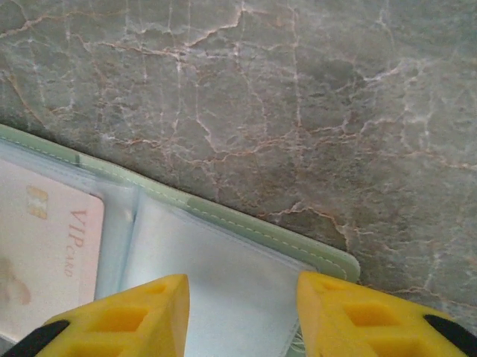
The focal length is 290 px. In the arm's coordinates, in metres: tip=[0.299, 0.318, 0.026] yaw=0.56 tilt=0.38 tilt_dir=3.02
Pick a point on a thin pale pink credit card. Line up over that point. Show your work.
Thin pale pink credit card: pixel (50, 219)
Where the gripper would land: (248, 275)
Offset right in the picture: about -0.073 m
Offset up in the picture: about 0.016 m
Picture right, in the arm's axes = (cos(yaw), sin(yaw)) = (cos(0.56), sin(0.56)) = (0.847, 0.531)
Picture up, in the arm's axes = (-sin(yaw), cos(yaw)) = (-0.531, 0.847)
Move = offset right * picture right + offset up * picture up = -0.073 * (0.847, 0.531) + 0.016 * (-0.531, 0.847) = (-0.070, -0.025) m
New position = tip + move = (0.299, 0.318) + (-0.070, -0.025) = (0.229, 0.293) m
Distance to move = sqrt((-0.070)^2 + (-0.025)^2) = 0.074 m
Already lined up (within 0.02 m)? 0.074 >= 0.02, so no
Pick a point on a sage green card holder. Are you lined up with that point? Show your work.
Sage green card holder: pixel (161, 230)
Where the gripper would land: (248, 275)
Offset right in the picture: about -0.031 m
Offset up in the picture: about 0.013 m
Picture right, in the arm's axes = (cos(yaw), sin(yaw)) = (cos(0.56), sin(0.56)) = (0.847, 0.531)
Picture up, in the arm's axes = (-sin(yaw), cos(yaw)) = (-0.531, 0.847)
Move = offset right * picture right + offset up * picture up = -0.031 * (0.847, 0.531) + 0.013 * (-0.531, 0.847) = (-0.033, -0.005) m
New position = tip + move = (0.299, 0.318) + (-0.033, -0.005) = (0.266, 0.313) m
Distance to move = sqrt((-0.033)^2 + (-0.005)^2) = 0.033 m
Lined up (within 0.02 m)? 0.033 >= 0.02, so no
